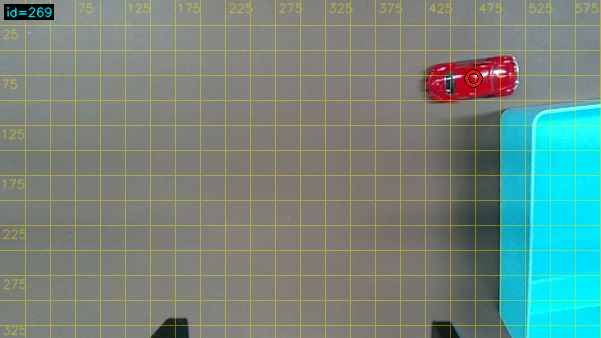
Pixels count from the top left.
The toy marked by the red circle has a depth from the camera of 0.48 m.
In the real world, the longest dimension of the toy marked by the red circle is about 0.11 m.
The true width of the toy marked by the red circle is 0.04 m.
